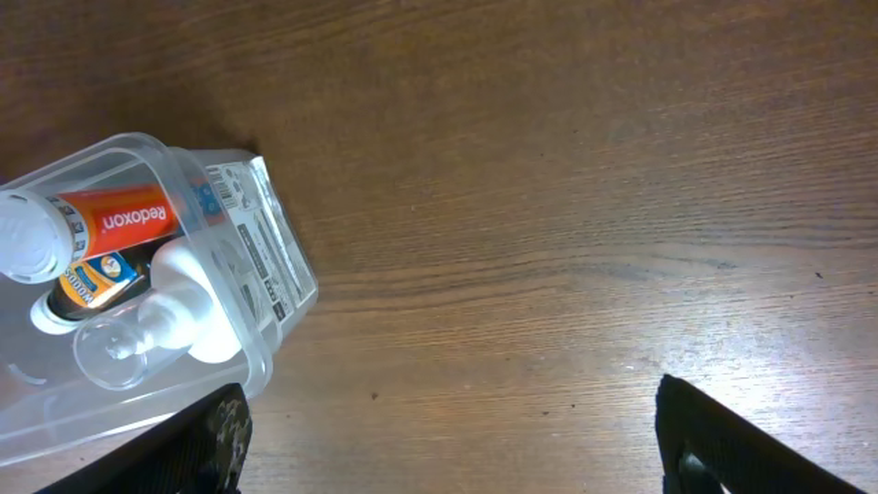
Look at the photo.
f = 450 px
Tell me how much farther the gripper must advance to line up with the bottle at <104, 280>. No need to be exact. roughly 17 cm
what's the forward distance to the container at <62, 410> from the fingertips along the approach axis
No need to be exact. roughly 20 cm
In the tool frame, what's the up-or-down component of the offset to the container at <62, 410> from the tool axis? No need to be exact. 21 cm down
Please say if the bottle at <104, 280> is on the left or right of the tool. left
left or right to line up w/ the container at <62, 410>? left
